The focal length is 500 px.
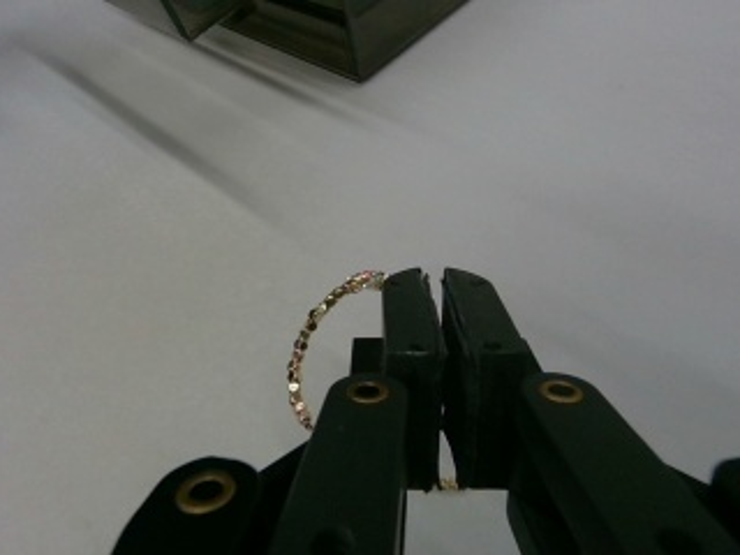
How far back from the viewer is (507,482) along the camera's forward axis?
77 millimetres

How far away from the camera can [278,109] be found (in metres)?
0.28

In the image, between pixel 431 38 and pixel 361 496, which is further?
pixel 431 38

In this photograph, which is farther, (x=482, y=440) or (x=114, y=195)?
(x=114, y=195)

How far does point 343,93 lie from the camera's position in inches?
10.82

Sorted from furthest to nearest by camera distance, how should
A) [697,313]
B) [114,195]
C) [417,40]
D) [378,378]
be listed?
[417,40] > [114,195] > [697,313] > [378,378]

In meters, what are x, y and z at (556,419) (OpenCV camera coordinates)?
(0.024, 0.018, 0.062)

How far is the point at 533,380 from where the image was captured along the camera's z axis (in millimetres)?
71

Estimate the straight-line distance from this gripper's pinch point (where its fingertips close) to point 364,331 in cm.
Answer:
7.5

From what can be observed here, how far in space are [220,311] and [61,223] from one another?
0.12m

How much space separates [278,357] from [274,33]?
216 mm

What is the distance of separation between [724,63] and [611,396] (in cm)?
18.3

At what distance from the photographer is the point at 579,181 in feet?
0.67

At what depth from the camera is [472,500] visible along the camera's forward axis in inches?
5.62

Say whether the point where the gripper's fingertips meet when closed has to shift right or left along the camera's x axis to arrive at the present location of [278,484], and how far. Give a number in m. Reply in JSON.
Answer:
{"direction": "left", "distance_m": 0.024}

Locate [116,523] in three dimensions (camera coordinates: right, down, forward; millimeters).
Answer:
(-80, 78, 161)

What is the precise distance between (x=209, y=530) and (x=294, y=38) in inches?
11.53

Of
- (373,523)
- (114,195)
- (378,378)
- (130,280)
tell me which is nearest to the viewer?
(373,523)

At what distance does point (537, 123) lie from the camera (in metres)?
0.23

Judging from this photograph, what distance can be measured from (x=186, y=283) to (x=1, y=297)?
0.09m

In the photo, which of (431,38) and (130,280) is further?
(431,38)

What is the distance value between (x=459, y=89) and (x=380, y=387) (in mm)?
222

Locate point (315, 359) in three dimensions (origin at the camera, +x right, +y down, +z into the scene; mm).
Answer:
(-19, 30, 182)

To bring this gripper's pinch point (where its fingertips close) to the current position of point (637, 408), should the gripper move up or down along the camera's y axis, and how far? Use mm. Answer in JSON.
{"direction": "down", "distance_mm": 33}

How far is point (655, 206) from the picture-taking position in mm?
190

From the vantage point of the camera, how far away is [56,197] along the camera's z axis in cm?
27.1

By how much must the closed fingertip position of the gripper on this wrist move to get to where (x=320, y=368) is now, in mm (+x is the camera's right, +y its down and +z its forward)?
(-30, 26, 67)
